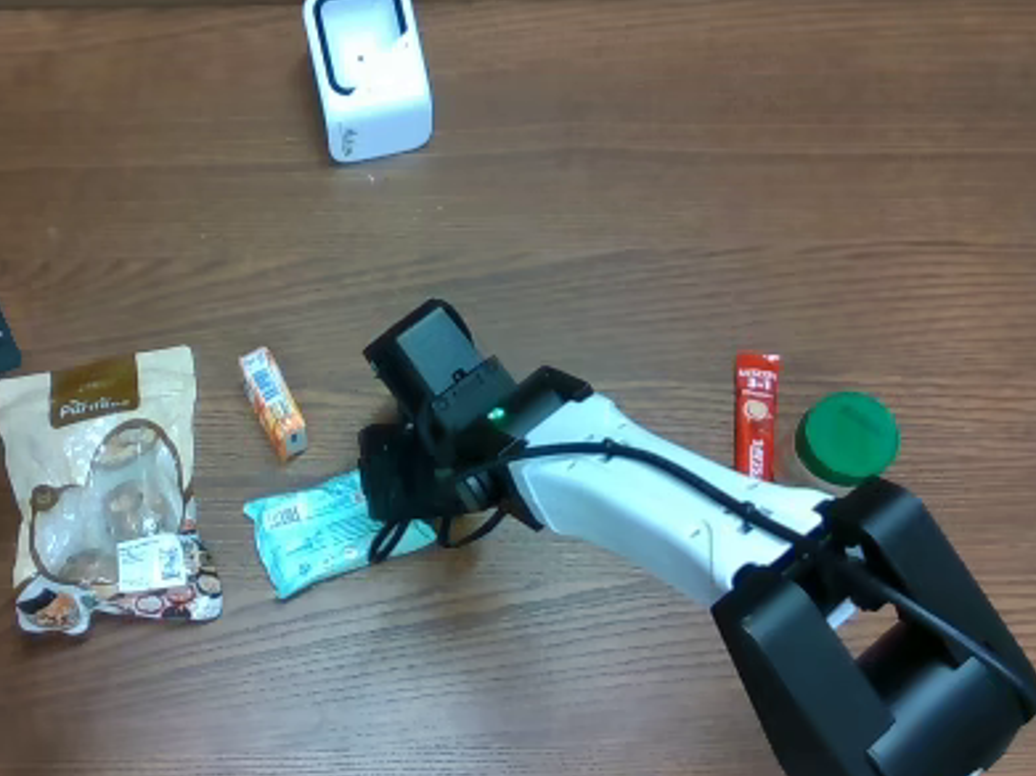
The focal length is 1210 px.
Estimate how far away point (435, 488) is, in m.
0.78
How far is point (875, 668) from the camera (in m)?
0.49
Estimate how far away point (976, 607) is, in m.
0.48
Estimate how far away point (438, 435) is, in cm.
76.5
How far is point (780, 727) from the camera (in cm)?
49.4
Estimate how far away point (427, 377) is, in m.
0.71
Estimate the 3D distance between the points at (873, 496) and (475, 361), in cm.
27.7
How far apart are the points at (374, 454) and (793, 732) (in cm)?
38.6
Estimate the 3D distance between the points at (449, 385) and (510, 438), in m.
0.08
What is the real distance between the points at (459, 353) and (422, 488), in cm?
12.1
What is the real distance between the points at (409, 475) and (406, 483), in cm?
1.0
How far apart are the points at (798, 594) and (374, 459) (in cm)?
38.9
